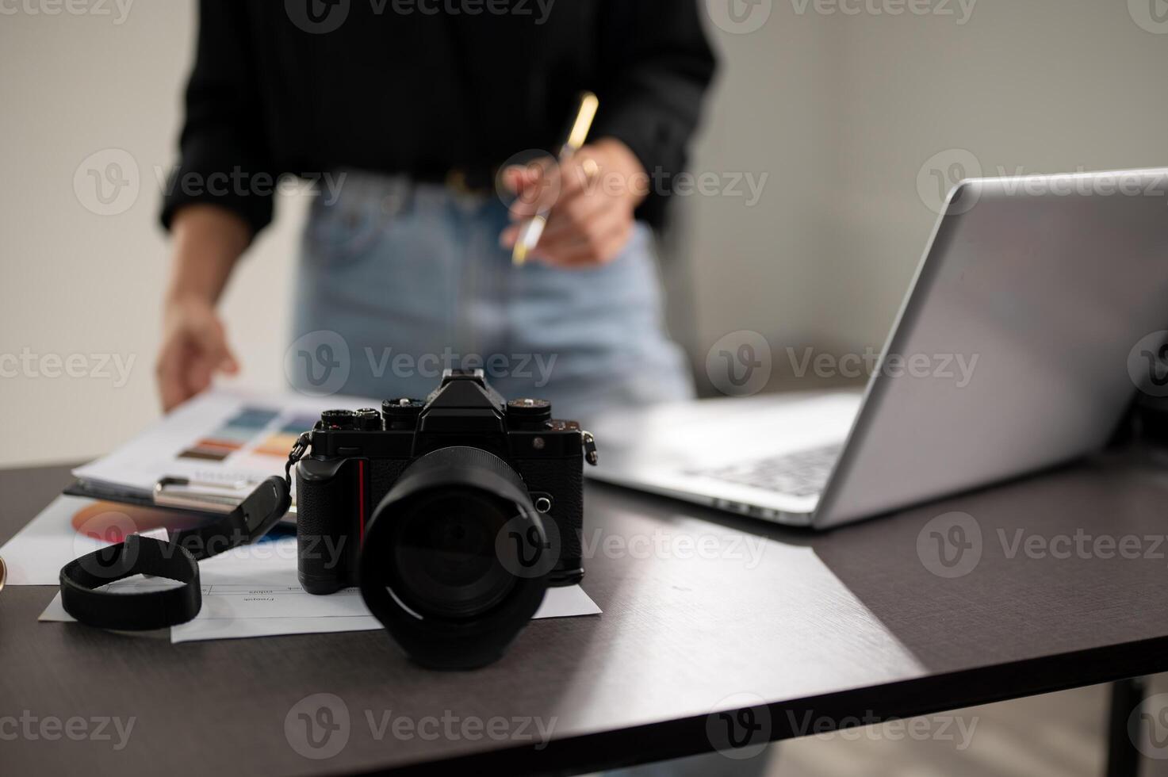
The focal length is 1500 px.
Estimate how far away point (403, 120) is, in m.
1.157
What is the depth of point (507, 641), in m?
0.663
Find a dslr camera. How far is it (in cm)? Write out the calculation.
Position in the image: (445, 515)
Edges: (298, 525), (583, 503)
Span in the image = √((583 - 298)² + (525 - 503)²) = 286 px
Actual span ≈ 12.9 cm
Distance = focal length × actual span / span in the image = 1500 × 12.9 / 286 = 67.7 cm
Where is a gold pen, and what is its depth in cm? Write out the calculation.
Position in the image: (562, 157)
Edges: (516, 266), (595, 95)
Span in the image = √((595 - 516)² + (266 - 95)²) = 188 px
Actual span ≈ 12.8 cm
Distance = focal length × actual span / span in the image = 1500 × 12.8 / 188 = 102.1 cm
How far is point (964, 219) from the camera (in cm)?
72.8
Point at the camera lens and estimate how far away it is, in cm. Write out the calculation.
Position in the image: (456, 559)
Edges: (444, 666), (465, 446)
Span in the image = √((465 - 444)² + (666 - 446)²) = 221 px
Actual span ≈ 9.8 cm
Distance = focal length × actual span / span in the image = 1500 × 9.8 / 221 = 66.5 cm
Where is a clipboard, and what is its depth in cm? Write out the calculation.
Position in the image: (178, 497)
Edges: (63, 490), (294, 503)
Span in the image = √((294 - 63)² + (503 - 490)²) = 231 px
Actual span ≈ 12.8 cm
Distance = focal length × actual span / span in the image = 1500 × 12.8 / 231 = 83.1 cm
